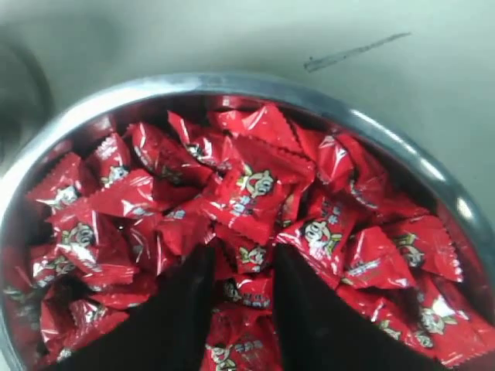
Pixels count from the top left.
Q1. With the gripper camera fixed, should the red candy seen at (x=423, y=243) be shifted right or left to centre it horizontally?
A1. left

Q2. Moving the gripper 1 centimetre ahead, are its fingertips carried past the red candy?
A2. no

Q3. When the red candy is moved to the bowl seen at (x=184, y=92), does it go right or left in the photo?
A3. left

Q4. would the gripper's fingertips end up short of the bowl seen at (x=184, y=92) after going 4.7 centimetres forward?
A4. no

